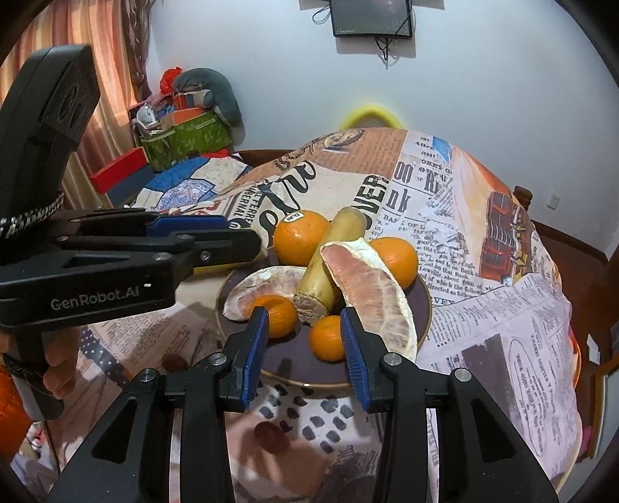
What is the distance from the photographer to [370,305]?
145 millimetres

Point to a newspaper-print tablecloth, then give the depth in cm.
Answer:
(484,271), 22.9 cm

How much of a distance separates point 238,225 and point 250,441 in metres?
0.271

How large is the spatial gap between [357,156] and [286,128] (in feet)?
3.805

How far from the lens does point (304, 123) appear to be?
1309 mm

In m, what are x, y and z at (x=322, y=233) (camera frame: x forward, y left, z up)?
(0.236, -0.020, 0.023)

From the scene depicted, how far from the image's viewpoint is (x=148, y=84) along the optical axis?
1.291 meters

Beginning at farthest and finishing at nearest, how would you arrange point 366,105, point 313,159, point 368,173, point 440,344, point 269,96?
point 269,96
point 366,105
point 313,159
point 368,173
point 440,344

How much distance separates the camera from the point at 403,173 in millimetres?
383

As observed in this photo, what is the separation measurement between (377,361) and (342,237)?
13.7 centimetres

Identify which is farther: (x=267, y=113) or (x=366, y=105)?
(x=267, y=113)

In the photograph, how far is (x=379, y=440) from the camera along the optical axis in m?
0.121

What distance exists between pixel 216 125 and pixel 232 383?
170.0cm

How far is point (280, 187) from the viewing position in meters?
0.374

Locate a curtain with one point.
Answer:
(111,71)

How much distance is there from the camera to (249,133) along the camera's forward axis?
1.498 meters

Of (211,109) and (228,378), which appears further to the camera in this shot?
(211,109)

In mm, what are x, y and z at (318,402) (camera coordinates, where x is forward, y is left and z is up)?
(149, -12, -105)

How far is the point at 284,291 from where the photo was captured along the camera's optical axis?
21.0 centimetres
